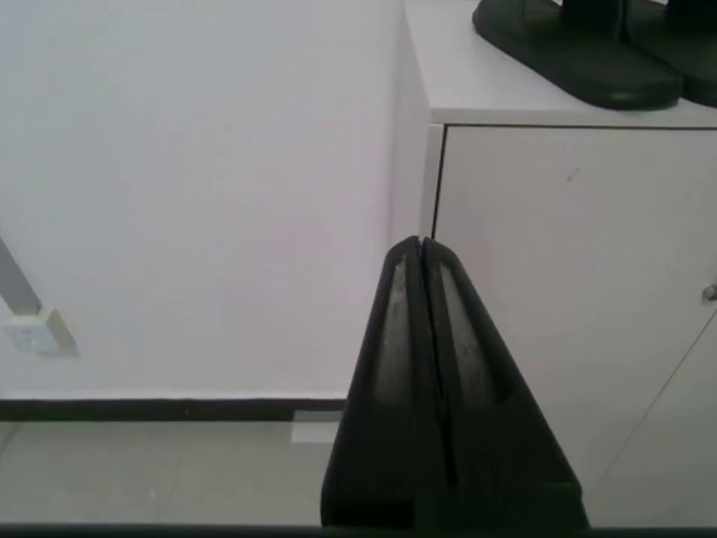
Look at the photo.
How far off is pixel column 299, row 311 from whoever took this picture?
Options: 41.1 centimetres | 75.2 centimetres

75.2 centimetres

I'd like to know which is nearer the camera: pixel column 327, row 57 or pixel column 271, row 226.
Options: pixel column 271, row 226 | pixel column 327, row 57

pixel column 327, row 57

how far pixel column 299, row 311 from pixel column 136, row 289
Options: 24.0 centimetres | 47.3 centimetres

24.0 centimetres

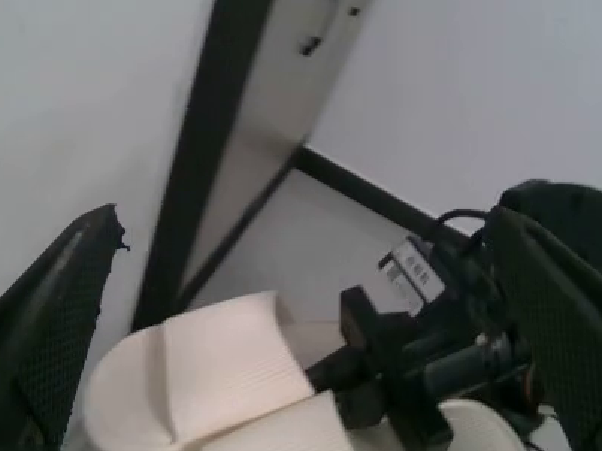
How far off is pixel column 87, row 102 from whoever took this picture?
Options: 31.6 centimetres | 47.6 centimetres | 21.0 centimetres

31.6 centimetres

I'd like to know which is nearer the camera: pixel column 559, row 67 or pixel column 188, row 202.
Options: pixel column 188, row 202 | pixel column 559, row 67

pixel column 188, row 202

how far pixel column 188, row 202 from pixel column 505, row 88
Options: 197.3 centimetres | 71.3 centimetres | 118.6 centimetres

71.3 centimetres

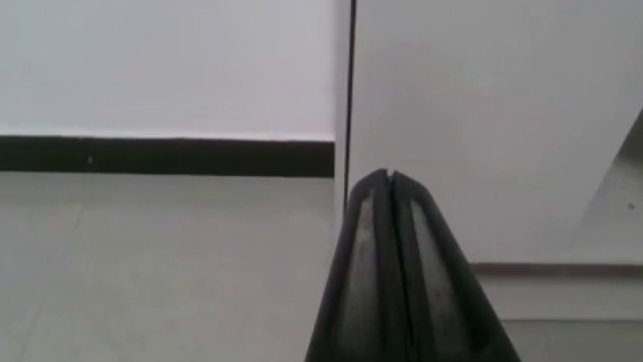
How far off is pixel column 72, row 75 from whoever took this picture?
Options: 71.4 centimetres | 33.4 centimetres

71.4 centimetres

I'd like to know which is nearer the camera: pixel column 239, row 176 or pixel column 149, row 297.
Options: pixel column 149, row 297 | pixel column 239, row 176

pixel column 149, row 297

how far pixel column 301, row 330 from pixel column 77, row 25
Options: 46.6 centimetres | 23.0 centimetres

46.6 centimetres

